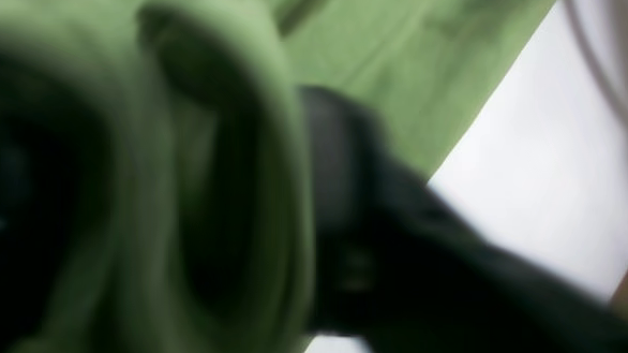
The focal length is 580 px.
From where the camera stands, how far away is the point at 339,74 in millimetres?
228

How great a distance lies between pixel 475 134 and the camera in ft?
0.97

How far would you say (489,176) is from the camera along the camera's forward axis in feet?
0.97

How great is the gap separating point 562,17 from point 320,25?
0.16 metres

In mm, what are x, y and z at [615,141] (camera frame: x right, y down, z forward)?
(152, -19, 340)

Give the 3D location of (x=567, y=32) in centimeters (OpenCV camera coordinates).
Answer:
(12.7, -7.5, 33.2)

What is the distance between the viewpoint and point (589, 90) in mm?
335

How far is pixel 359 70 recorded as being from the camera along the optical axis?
0.23 metres

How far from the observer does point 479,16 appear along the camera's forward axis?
27.9cm

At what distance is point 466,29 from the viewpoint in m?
0.28

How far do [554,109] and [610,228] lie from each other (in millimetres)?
67

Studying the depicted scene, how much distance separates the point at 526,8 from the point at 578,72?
6.3cm

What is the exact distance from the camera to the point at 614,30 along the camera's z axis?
0.35 metres

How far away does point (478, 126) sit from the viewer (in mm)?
297

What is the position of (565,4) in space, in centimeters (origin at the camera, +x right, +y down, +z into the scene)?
(12.7, -9.0, 33.4)
